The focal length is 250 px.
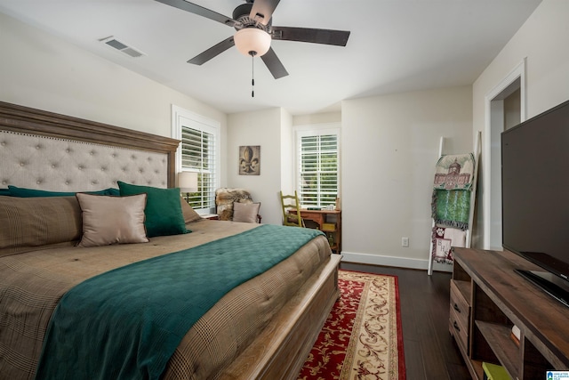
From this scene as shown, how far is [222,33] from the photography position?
7.24 feet

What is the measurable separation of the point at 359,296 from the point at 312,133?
118 inches

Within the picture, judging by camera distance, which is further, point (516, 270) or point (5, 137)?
point (5, 137)

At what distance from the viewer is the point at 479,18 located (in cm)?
200

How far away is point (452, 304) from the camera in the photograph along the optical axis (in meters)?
1.90

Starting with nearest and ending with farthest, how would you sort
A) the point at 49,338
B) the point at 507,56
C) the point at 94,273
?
the point at 49,338 < the point at 94,273 < the point at 507,56

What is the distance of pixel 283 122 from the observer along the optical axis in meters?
4.35

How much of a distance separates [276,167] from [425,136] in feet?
7.46

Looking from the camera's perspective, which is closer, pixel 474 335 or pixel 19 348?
pixel 19 348

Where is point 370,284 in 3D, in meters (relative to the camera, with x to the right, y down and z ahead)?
(1.00, 1.10, 2.94)

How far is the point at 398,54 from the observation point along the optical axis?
2.55 metres

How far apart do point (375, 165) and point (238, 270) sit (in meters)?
3.03

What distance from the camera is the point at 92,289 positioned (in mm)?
1012

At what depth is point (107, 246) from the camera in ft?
5.70

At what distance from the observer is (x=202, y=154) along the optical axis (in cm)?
407

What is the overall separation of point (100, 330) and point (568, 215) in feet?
6.18

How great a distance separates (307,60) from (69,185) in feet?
8.51

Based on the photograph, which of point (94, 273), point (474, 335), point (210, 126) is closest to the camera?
point (94, 273)

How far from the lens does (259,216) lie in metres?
4.20

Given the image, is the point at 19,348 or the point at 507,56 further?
the point at 507,56

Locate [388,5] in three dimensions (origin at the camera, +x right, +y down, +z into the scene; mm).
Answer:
(764, -1357, 1856)

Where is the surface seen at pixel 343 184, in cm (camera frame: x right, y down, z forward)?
(92, -8, 391)

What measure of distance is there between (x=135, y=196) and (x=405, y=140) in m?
3.39
